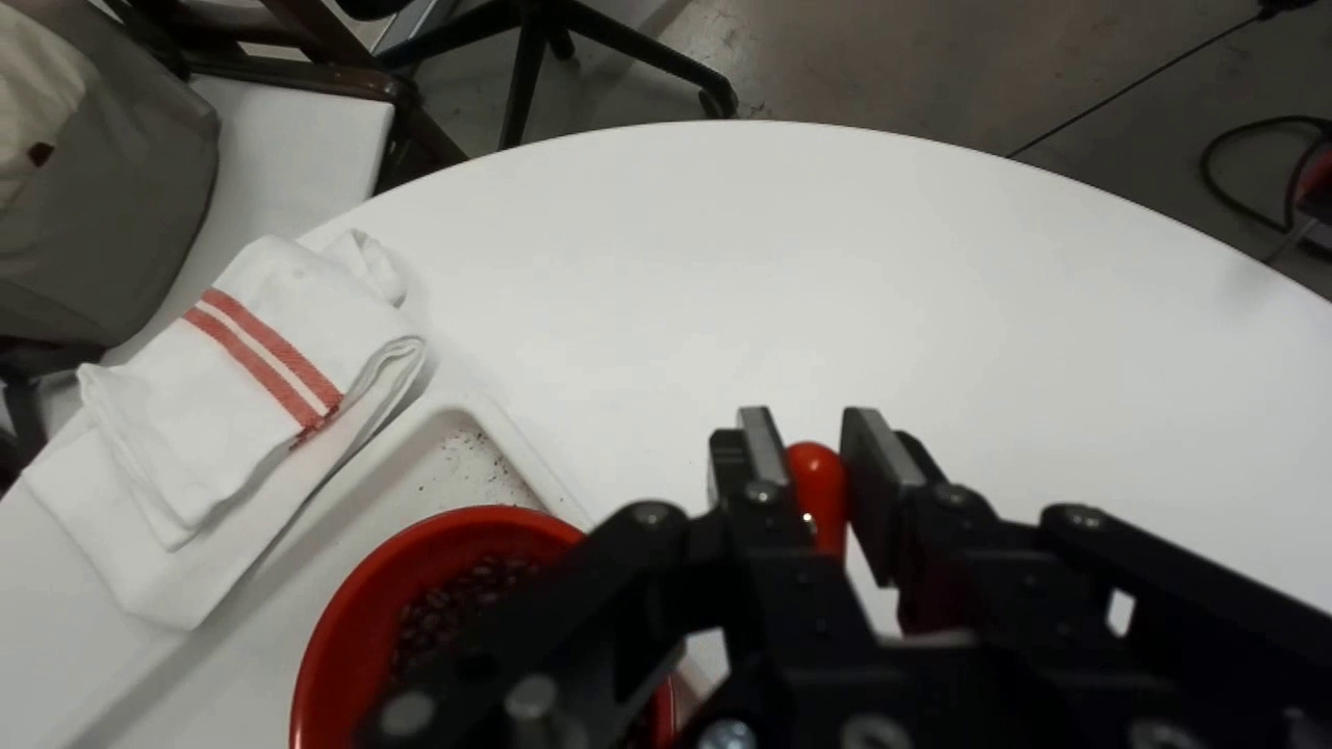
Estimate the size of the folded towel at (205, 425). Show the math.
Real span ≈ 18.9 cm
Opposite edges: (85, 554), (351, 271)
Apparent span = √((351 − 85)² + (554 − 271)²) = 388 px
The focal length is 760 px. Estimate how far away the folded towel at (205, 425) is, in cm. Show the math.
Depth = focal length × real span / apparent span = 760 × 18.9 / 388 = 37.0 cm
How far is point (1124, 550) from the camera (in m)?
0.115
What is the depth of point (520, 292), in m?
0.438
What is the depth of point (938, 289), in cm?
38.7
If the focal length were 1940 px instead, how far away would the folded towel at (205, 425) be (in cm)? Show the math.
Depth = focal length × real span / apparent span = 1940 × 18.9 / 388 = 94.5 cm
